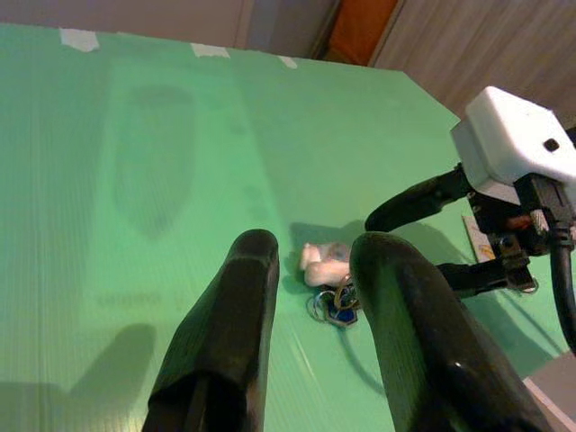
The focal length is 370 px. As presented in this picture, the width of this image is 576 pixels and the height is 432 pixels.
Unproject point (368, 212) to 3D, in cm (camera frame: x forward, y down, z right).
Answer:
(32.0, -0.3, 6.6)

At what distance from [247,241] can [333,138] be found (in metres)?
0.317

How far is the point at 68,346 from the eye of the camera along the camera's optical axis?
17.5 centimetres

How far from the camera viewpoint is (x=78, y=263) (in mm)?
205

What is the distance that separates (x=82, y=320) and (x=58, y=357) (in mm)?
19

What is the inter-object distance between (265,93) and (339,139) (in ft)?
0.331

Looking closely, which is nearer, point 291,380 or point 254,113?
point 291,380

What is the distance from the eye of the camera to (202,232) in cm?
24.8

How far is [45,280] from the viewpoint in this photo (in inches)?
7.61

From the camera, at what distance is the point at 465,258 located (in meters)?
0.319

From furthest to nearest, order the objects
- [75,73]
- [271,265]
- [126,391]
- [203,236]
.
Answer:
1. [75,73]
2. [203,236]
3. [126,391]
4. [271,265]

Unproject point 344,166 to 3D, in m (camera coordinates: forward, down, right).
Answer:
(0.359, -0.048, 0.050)

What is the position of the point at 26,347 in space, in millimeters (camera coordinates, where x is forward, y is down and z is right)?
(170, 60, -122)

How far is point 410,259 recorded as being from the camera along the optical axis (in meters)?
0.079

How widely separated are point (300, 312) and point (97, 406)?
11.5 cm

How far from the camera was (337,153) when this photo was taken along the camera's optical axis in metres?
0.373

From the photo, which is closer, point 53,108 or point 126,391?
point 126,391

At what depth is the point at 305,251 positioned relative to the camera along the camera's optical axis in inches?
9.81

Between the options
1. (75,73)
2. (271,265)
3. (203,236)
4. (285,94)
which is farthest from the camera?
(285,94)

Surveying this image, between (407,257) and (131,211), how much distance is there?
0.208 m

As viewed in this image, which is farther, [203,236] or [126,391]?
[203,236]

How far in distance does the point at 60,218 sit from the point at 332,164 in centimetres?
22.9

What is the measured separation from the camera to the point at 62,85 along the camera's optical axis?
310 mm
